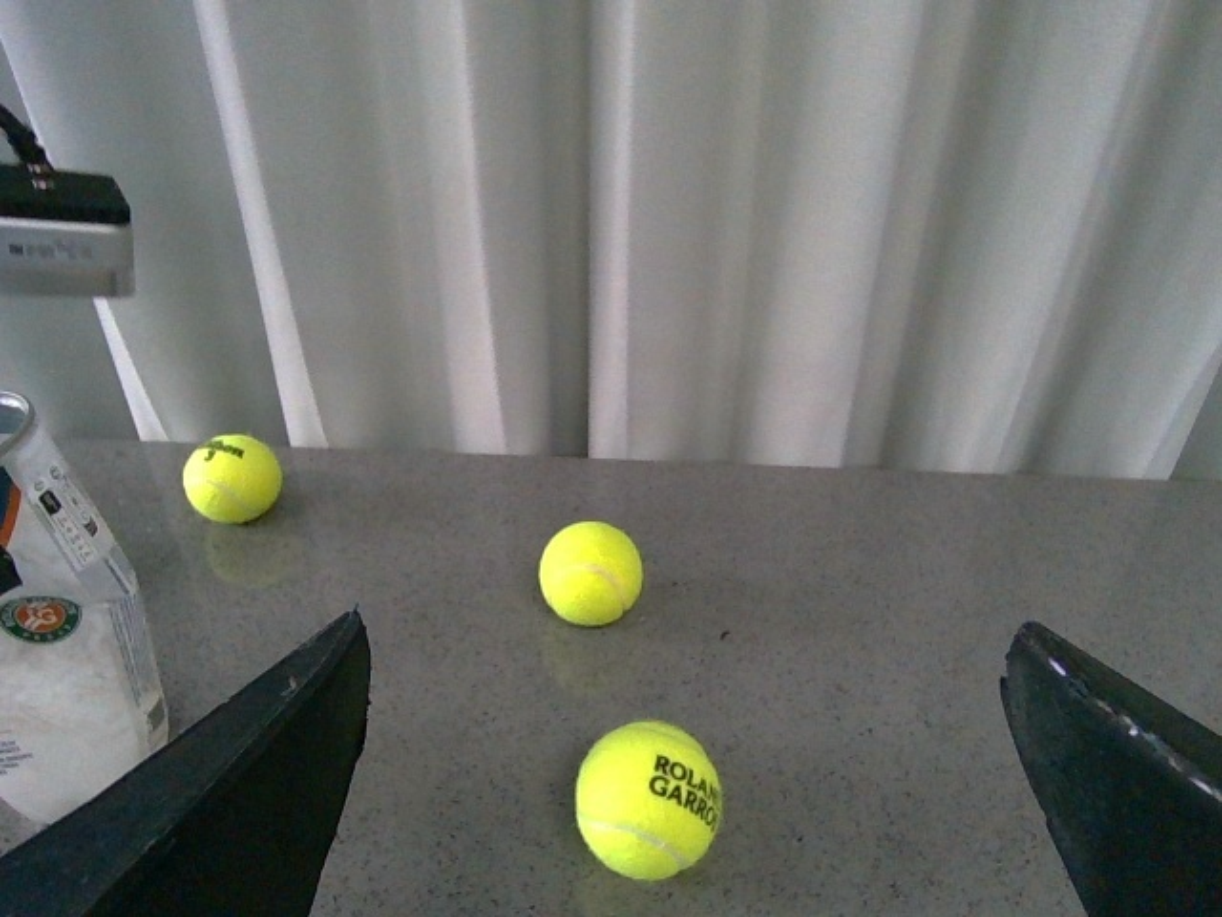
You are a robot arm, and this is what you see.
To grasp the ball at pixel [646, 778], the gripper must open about 6.7 cm.
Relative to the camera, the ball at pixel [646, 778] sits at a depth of 33.7 cm.
